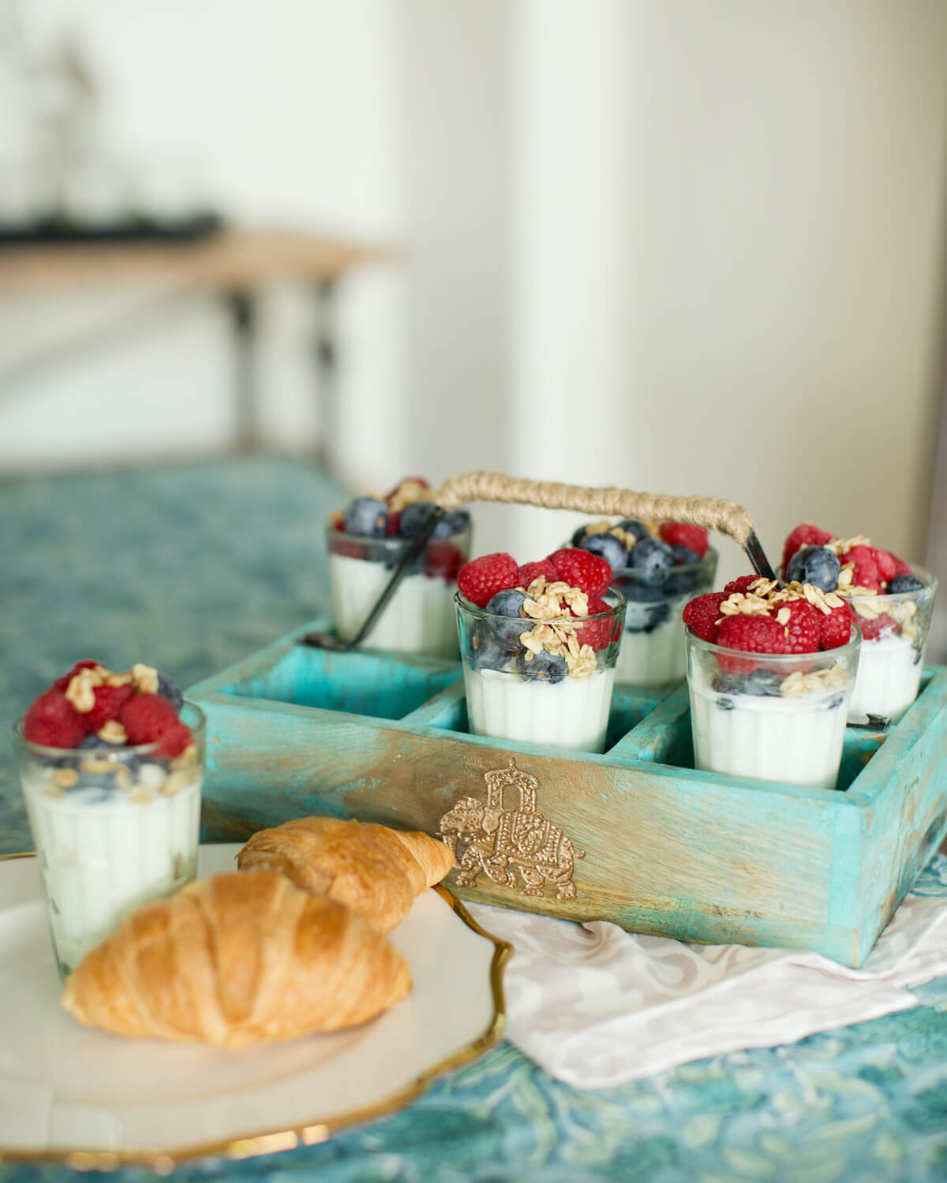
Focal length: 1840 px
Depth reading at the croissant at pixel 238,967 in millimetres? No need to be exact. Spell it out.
five hundred eighty-nine millimetres

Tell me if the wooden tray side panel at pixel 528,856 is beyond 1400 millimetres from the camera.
no

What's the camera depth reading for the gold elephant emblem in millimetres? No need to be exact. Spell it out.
seven hundred nine millimetres

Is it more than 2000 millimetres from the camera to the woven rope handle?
no

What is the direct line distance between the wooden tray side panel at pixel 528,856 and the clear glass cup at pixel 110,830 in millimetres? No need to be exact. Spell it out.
one hundred sixty-six millimetres

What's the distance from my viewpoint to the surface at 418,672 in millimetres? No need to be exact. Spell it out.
eight hundred twenty-one millimetres

